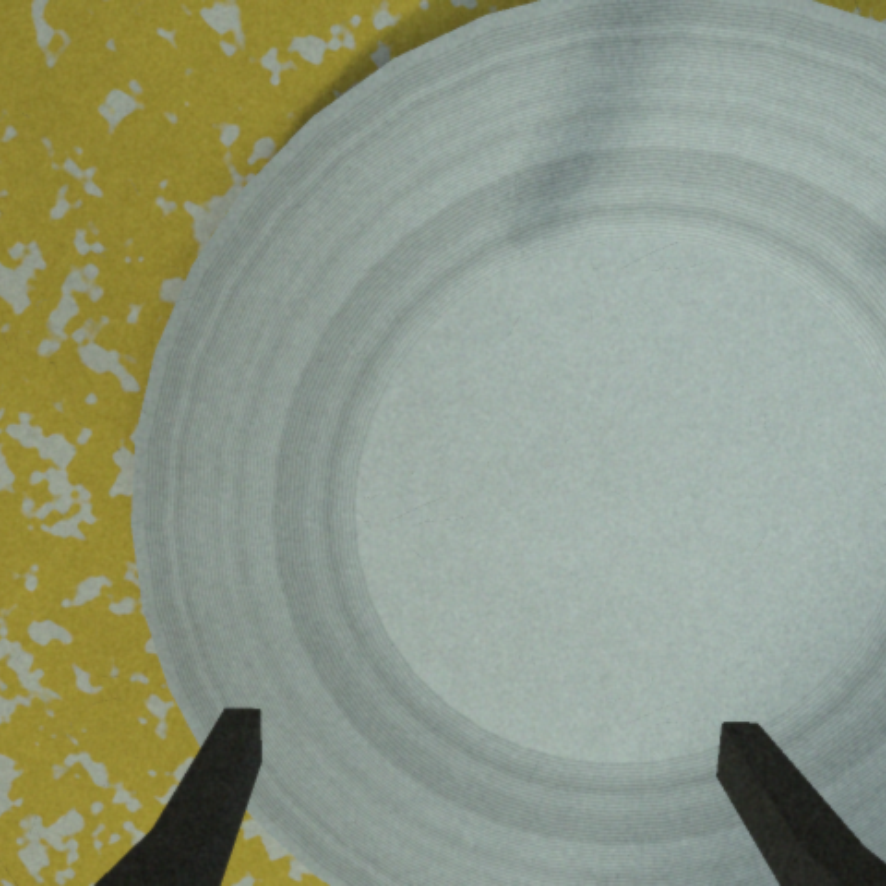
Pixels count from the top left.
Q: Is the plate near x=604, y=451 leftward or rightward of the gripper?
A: right
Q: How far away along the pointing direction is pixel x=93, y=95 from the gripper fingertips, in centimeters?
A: 10.1 cm
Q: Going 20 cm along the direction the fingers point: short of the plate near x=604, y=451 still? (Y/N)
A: N
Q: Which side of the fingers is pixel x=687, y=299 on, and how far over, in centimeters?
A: 5.3 cm right
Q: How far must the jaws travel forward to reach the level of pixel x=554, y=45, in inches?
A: 3.1 in
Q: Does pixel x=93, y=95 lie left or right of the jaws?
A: left
